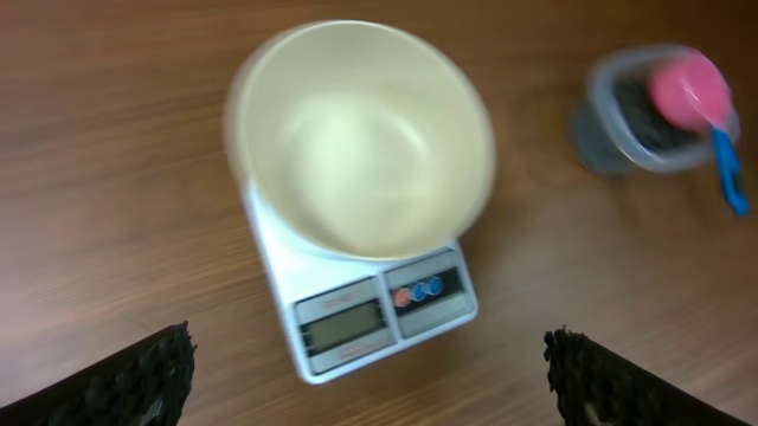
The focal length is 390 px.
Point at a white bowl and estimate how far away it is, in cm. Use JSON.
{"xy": [361, 147], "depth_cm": 30.4}
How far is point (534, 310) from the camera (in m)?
0.352
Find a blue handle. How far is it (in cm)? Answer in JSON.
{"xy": [727, 160], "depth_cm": 35.6}
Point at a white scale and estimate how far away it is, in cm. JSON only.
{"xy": [364, 308], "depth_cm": 29.2}
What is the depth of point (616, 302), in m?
0.378
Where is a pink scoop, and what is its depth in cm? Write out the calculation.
Pixel: (691, 94)
Endpoints: (673, 62), (708, 126)
Apparent size = √((708 - 673)² + (126 - 62)²) = 73 px
True size ≈ 7.2 cm
Depth = focal length · true size / apparent size = 390 · 7.2 / 73 = 38.5 cm
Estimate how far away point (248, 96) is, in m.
0.242
